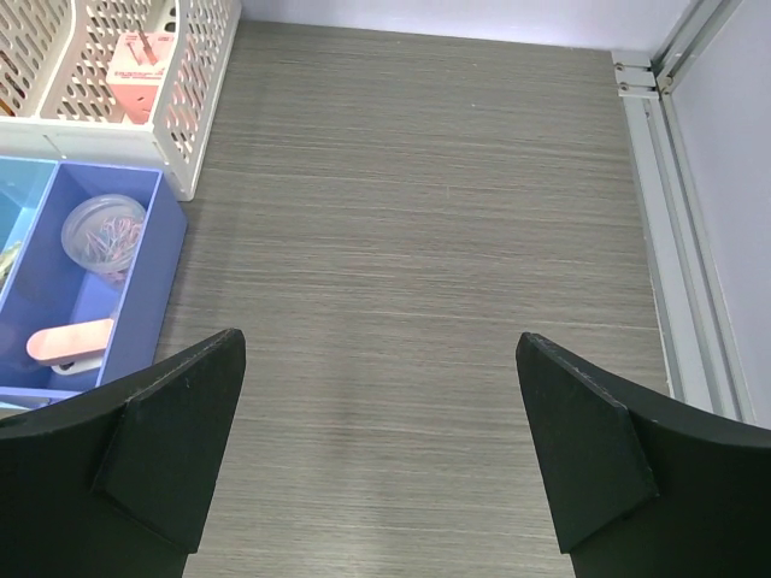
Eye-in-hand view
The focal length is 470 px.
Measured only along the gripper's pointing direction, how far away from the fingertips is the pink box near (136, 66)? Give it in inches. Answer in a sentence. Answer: Along where the gripper points, the separation between its tips and the pink box near (136, 66) is 12.0 in.
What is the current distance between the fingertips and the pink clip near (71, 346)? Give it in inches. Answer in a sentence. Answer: The pink clip near (71, 346) is located 10.5 in from the end effector's fingertips.
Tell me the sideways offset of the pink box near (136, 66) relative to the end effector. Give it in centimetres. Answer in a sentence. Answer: I need to move sideways to line up with the pink box near (136, 66), and the move is 20.6 cm to the left.
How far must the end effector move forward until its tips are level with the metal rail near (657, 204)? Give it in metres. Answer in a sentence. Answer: The along-axis distance from the fingertips to the metal rail near (657, 204) works out to 0.273 m.
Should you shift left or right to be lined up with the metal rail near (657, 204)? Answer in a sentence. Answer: Relative to the gripper, the metal rail near (657, 204) is on the right.
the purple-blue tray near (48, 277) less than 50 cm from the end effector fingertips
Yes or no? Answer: yes
